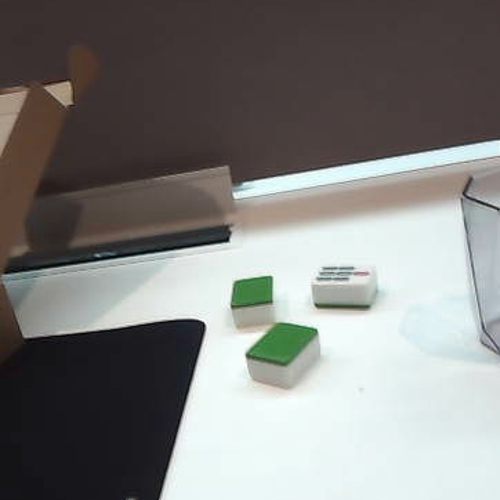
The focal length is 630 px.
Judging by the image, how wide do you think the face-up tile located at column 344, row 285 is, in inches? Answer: I'd say 1.3 inches.
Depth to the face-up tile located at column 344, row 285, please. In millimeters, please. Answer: The camera is 470 millimeters from the face-up tile located at column 344, row 285.
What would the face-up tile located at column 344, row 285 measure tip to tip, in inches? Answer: Best guess, 1.9 inches.
